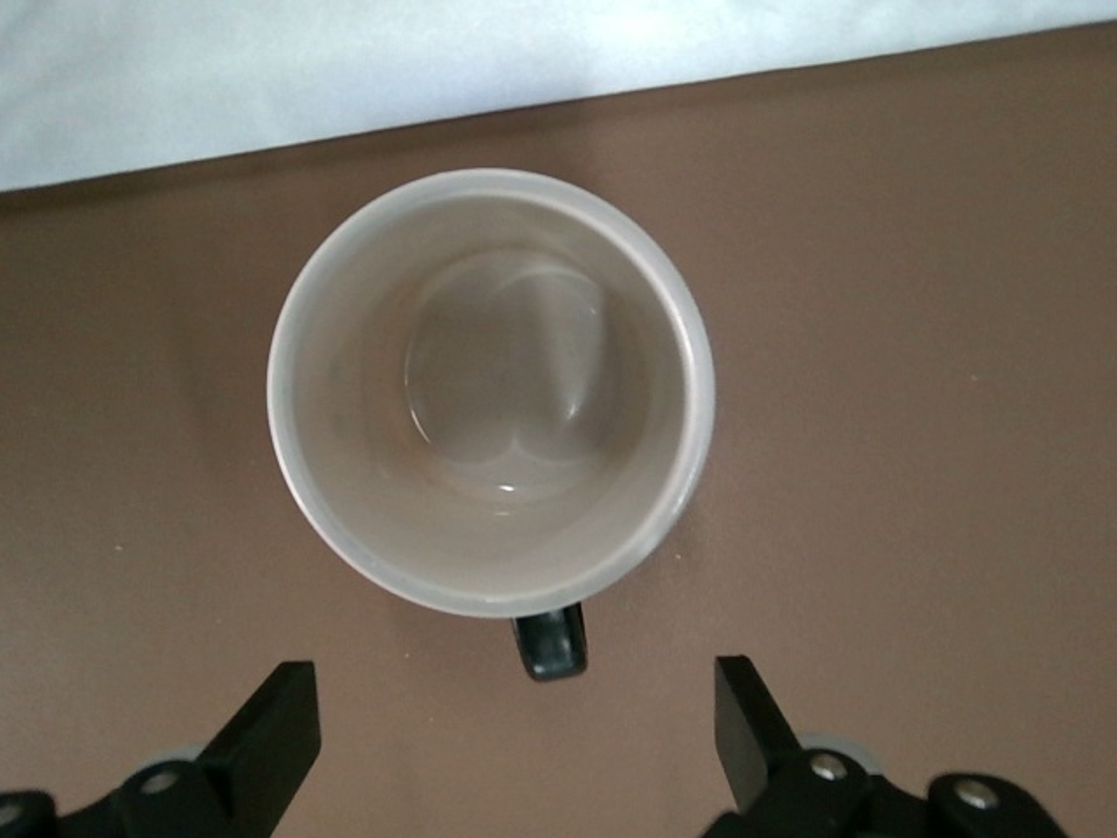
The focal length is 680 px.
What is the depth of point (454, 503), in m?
0.21
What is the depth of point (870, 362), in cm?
22.6
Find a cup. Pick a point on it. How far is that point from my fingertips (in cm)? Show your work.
Where the fingertips would meet: at (518, 667), depth: about 16.4 cm
Cup: at (491, 367), depth: about 22.5 cm
Ahead = object depth - fingertip depth = 22.5 - 16.4 = 6.1 cm
Right of the fingertips: about -1.3 cm
Down from the fingertips: about -7.8 cm
Total distance = sqrt(ahead^2 + right^2 + down^2) = sqrt(6.1^2 + (-1.3)^2 + (-7.8)^2) = 10.0 cm
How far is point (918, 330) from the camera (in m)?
0.23
